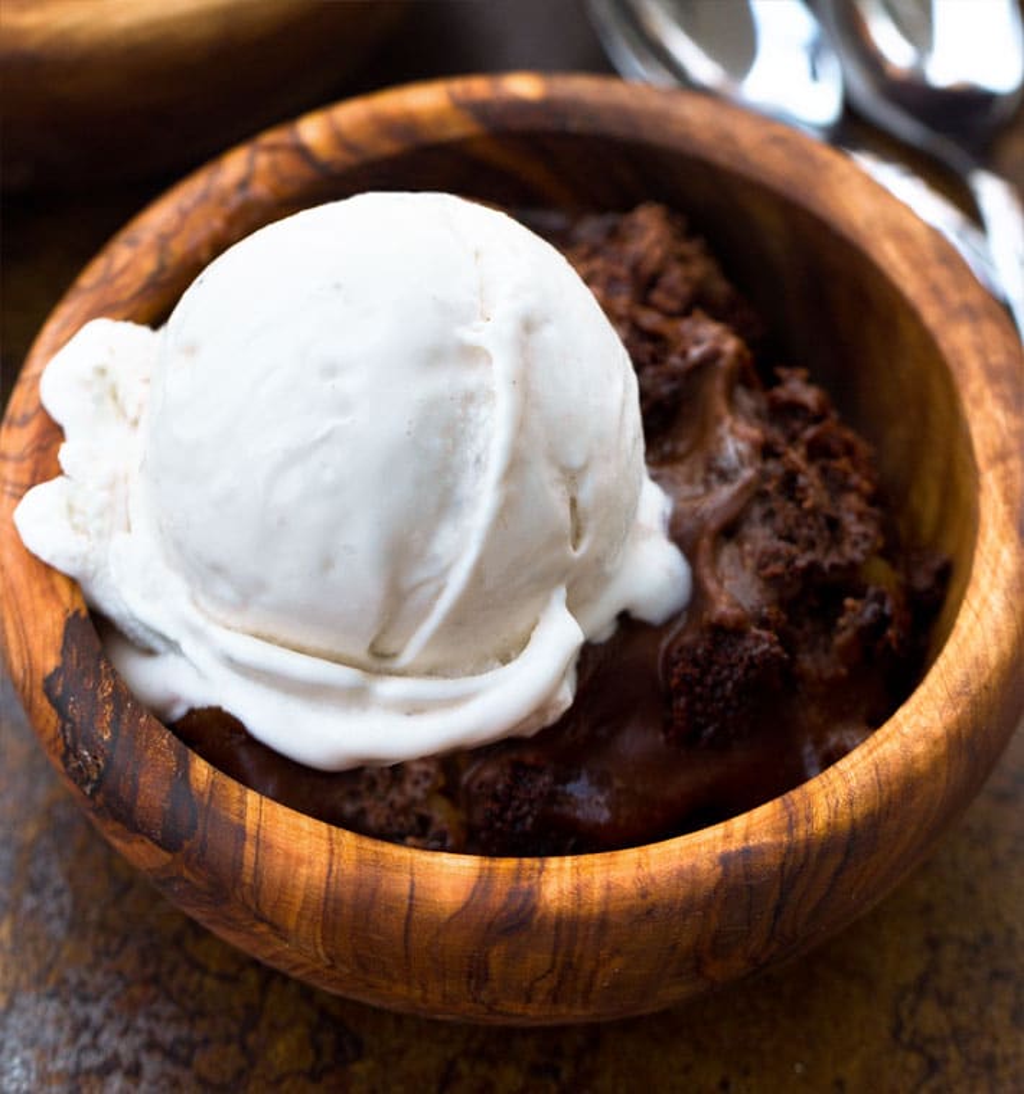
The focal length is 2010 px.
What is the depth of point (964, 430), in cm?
25.6
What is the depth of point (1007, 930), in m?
0.270
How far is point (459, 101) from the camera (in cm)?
28.5
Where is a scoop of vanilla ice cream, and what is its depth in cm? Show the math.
Position in the image: (362, 482)
Edge pixels: (16, 516), (639, 464)
Size in the image = √((639 − 16)² + (516 − 464)²) = 625 px
Actual size ≈ 7.2 cm
Distance from the camera = focal length × actual size / size in the image = 2010 × 7.2 / 625 = 23.2 cm
